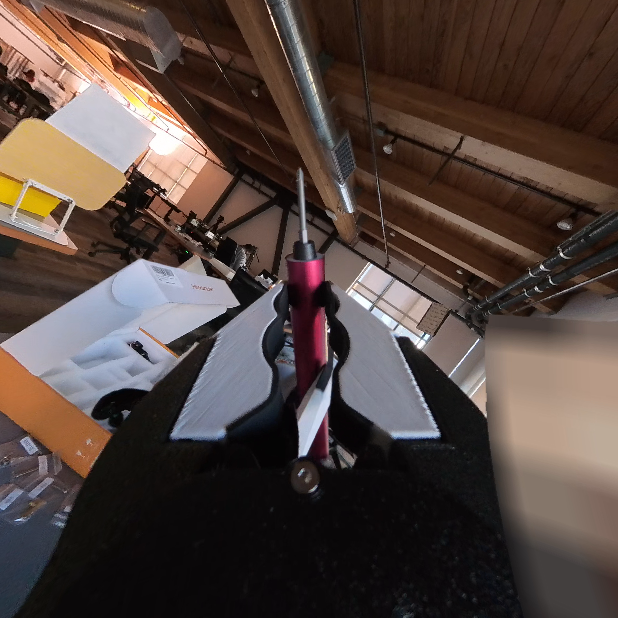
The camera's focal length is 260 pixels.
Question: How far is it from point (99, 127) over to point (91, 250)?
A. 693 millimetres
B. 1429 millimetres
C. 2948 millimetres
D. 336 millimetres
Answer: C. 2948 millimetres

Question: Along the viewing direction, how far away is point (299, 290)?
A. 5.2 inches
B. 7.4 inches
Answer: A. 5.2 inches

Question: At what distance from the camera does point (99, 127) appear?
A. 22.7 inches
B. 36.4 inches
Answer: B. 36.4 inches

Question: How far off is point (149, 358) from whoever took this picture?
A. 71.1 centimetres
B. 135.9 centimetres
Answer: A. 71.1 centimetres

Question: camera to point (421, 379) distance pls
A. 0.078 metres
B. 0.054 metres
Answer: A. 0.078 metres

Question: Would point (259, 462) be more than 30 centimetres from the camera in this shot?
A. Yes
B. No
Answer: B. No

